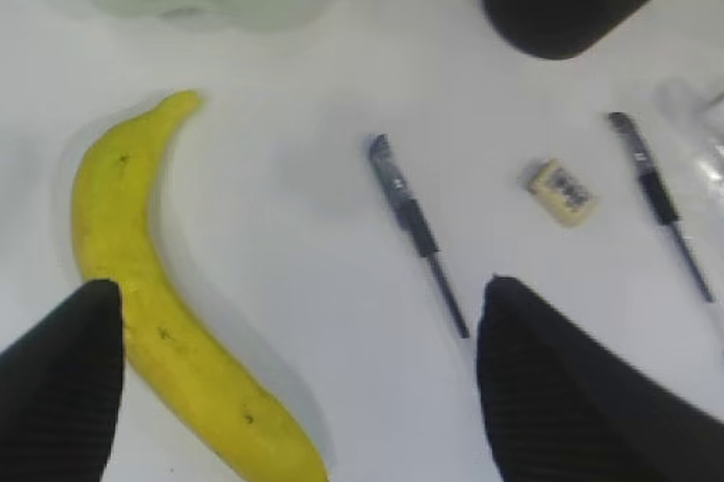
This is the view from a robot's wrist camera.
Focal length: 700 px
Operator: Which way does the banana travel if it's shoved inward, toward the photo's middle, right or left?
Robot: right
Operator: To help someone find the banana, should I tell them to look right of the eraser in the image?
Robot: no
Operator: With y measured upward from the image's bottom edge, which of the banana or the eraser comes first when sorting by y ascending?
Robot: the banana
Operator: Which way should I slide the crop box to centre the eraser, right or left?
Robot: right
